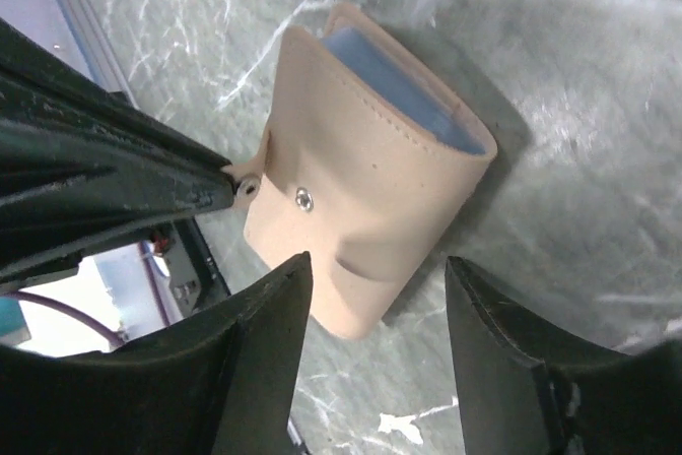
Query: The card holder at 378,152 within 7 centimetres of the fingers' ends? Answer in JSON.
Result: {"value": true}
